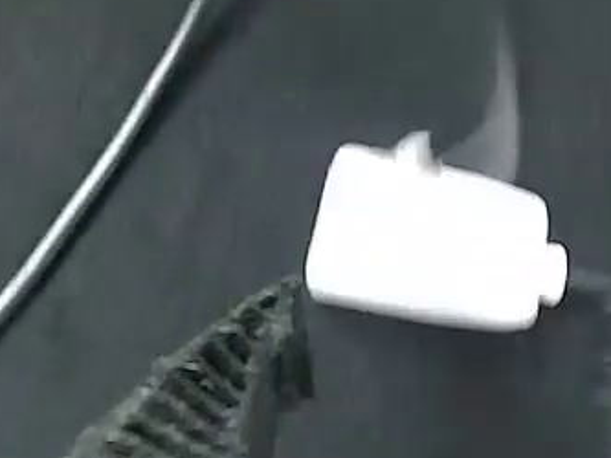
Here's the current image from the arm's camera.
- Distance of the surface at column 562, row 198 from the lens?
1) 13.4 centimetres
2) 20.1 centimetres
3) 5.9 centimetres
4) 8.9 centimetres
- 2) 20.1 centimetres
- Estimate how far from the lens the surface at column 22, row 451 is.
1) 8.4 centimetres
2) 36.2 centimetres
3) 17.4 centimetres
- 3) 17.4 centimetres
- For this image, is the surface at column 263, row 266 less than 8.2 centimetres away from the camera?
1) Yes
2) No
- 2) No
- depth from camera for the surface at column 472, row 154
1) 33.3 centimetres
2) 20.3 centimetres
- 2) 20.3 centimetres
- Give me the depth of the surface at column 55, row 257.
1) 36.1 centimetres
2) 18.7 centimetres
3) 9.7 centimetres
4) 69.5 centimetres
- 2) 18.7 centimetres
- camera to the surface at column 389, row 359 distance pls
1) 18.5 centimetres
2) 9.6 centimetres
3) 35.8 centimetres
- 1) 18.5 centimetres
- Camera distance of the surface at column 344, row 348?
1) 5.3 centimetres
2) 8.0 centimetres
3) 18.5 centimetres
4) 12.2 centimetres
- 3) 18.5 centimetres
